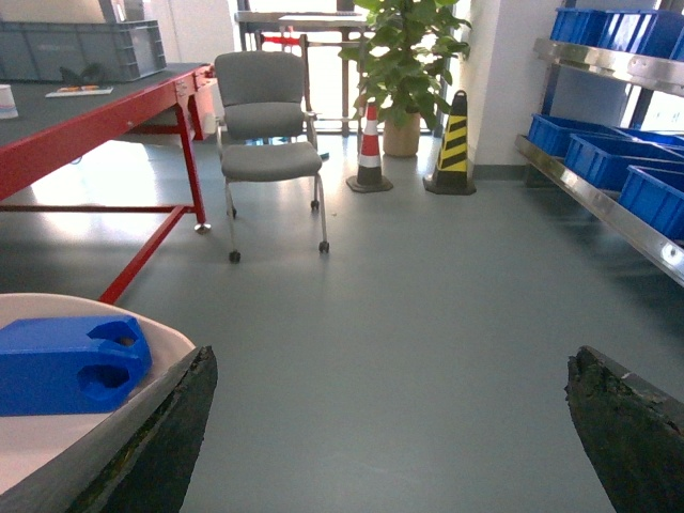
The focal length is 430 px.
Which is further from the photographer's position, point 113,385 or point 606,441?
point 113,385

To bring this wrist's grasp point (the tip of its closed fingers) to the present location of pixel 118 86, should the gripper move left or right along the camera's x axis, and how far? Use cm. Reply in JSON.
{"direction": "left", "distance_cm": 94.2}

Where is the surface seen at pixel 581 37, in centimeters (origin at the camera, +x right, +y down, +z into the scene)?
(109.7, -107.4, 199.7)

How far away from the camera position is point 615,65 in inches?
68.92

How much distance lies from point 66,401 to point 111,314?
59mm

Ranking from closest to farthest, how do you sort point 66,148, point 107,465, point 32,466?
point 107,465 → point 32,466 → point 66,148

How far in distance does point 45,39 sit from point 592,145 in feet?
7.865

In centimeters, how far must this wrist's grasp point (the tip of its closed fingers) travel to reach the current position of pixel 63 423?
23.7

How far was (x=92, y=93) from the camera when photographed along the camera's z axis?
5.195 ft

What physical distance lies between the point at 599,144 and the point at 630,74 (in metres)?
0.497

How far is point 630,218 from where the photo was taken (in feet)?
5.499

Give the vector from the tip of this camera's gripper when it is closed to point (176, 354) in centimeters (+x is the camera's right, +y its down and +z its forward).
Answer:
(-11.6, 3.2, 16.6)

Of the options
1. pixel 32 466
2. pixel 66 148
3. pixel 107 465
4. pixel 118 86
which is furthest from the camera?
pixel 118 86

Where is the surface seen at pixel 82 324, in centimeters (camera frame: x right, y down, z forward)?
(-16.2, 3.6, 26.1)

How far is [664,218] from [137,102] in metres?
1.994

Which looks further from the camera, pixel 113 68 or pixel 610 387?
pixel 113 68

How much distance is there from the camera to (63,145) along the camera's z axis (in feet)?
4.018

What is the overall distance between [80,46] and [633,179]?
7.588 feet

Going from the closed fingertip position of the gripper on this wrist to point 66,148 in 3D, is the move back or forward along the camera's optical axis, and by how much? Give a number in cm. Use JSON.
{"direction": "forward", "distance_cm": 113.9}

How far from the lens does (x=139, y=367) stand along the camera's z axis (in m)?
0.250

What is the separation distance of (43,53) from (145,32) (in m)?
0.420

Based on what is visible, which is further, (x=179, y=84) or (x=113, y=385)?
(x=179, y=84)

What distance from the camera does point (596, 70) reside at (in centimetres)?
186.4

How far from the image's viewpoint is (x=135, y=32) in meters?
1.834

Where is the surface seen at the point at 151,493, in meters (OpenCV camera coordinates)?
(-0.034, 0.040, 0.075)

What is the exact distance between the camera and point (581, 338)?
1.606 meters

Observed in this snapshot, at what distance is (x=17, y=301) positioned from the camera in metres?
0.282
